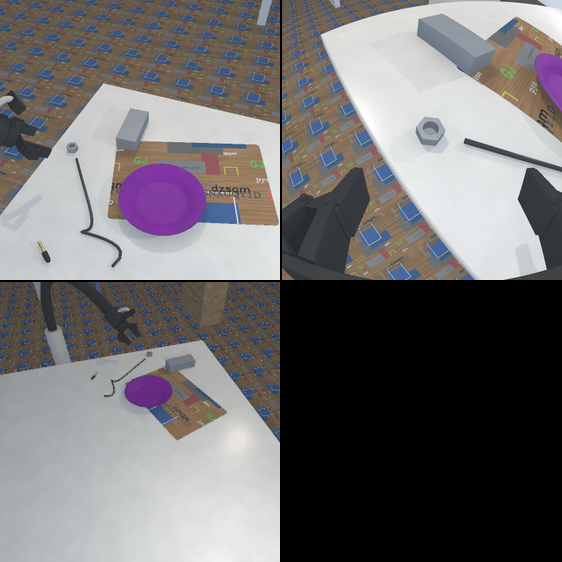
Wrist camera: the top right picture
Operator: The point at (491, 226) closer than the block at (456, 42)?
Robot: yes
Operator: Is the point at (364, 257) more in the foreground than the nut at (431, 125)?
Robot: no
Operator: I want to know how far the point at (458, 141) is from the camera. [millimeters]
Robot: 192 millimeters
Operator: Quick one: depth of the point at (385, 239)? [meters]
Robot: 0.699 meters
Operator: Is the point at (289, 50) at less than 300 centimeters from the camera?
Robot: yes
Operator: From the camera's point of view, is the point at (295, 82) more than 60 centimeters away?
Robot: yes
